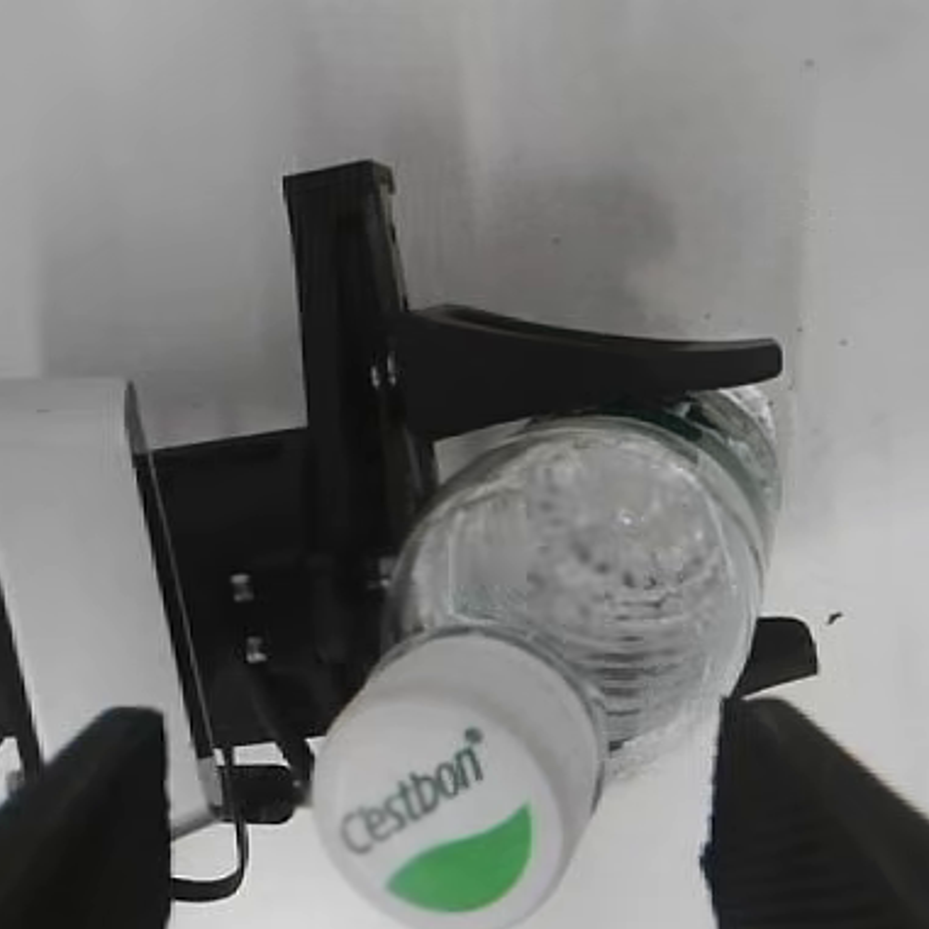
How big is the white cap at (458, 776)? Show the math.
Actual size ≈ 3.4 cm
Opposite edges: (390, 914), (523, 648)
Size in pixels = √((523 - 390)² + (914 - 648)²) = 297 px
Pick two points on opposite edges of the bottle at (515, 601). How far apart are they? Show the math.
Actual size ≈ 5.3 cm
Opposite edges: (421, 517), (670, 740)
Size in pixels = √((670 - 421)² + (740 - 517)²) = 334 px
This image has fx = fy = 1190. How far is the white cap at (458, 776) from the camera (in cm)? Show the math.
Distance from the camera = focal length × actual size / size in pixels = 1190 × 3.4 / 297 = 13.6 cm
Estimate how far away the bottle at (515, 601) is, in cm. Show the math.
Distance from the camera = focal length × actual size / size in pixels = 1190 × 5.3 / 334 = 18.9 cm
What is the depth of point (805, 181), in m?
0.263
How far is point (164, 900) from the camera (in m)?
0.119
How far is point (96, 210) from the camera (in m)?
0.322
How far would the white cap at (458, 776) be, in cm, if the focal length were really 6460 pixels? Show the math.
Distance from the camera = focal length × actual size / size in pixels = 6460 × 3.4 / 297 = 74.0 cm
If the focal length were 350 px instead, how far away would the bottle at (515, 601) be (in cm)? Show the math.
Distance from the camera = focal length × actual size / size in pixels = 350 × 5.3 / 334 = 5.6 cm
